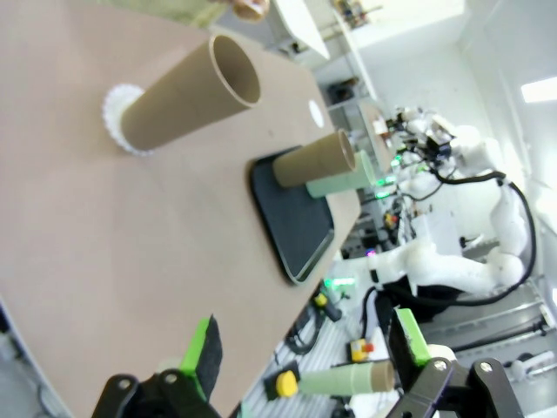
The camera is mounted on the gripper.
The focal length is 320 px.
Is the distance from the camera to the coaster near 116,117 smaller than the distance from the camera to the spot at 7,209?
no

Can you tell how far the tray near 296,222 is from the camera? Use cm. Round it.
69 cm

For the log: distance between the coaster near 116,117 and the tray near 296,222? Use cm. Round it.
44 cm

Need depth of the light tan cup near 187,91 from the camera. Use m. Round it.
0.28 m

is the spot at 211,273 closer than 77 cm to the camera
yes

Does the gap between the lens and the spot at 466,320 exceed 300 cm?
yes

